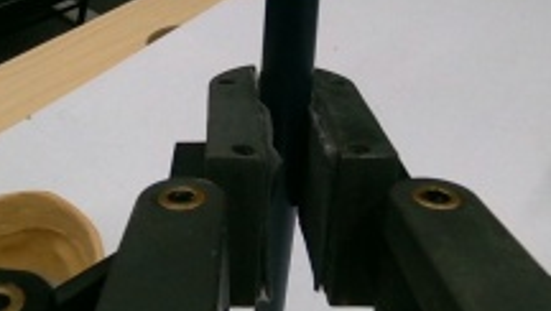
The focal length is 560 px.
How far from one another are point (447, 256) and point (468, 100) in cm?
32.3

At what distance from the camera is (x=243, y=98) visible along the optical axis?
0.313 ft

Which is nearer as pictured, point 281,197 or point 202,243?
point 202,243

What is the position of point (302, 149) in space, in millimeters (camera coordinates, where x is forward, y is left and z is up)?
(99, -5, 1)

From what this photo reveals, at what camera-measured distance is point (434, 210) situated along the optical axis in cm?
7.3

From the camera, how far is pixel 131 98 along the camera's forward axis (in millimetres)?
357

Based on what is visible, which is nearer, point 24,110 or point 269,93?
point 269,93

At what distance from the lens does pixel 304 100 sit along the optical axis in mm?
95

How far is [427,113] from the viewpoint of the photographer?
1.164 feet

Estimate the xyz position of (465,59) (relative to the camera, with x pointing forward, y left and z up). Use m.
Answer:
(0.402, -0.135, 0.069)

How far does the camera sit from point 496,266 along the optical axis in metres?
0.063

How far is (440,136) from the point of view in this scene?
13.38 inches

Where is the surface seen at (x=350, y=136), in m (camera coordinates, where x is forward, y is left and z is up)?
(0.086, -0.011, 0.003)

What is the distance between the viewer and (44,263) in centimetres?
21.0

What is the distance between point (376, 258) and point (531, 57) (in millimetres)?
370

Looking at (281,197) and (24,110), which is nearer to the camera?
(281,197)

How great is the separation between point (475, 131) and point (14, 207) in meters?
0.264

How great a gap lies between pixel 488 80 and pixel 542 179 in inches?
3.74

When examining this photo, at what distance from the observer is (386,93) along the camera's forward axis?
1.214 feet

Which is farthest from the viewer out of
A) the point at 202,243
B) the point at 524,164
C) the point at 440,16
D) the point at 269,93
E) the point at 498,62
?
the point at 440,16

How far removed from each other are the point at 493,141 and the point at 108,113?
9.31 inches

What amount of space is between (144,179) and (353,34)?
8.16 inches

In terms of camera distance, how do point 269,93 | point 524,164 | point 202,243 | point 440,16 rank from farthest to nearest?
point 440,16 → point 524,164 → point 269,93 → point 202,243
